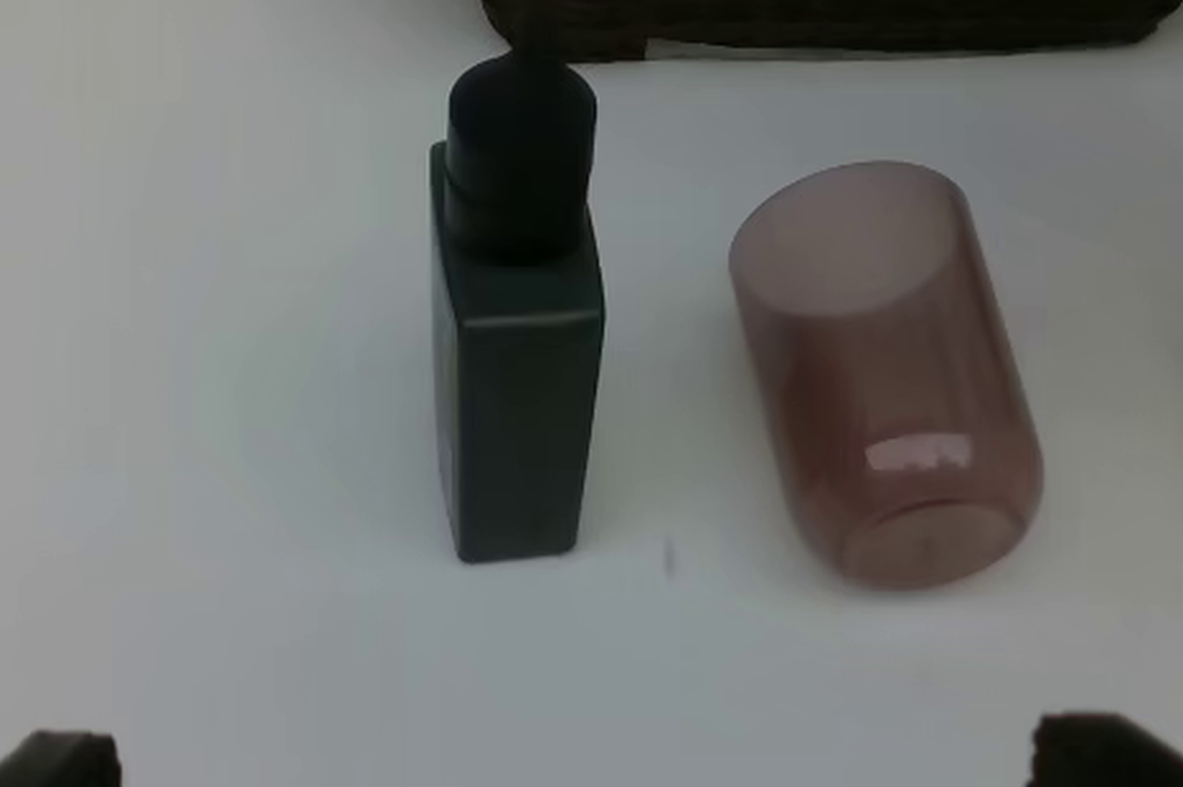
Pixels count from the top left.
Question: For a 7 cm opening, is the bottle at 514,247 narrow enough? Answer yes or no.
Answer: yes

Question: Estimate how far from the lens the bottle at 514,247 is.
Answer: About 32 cm.

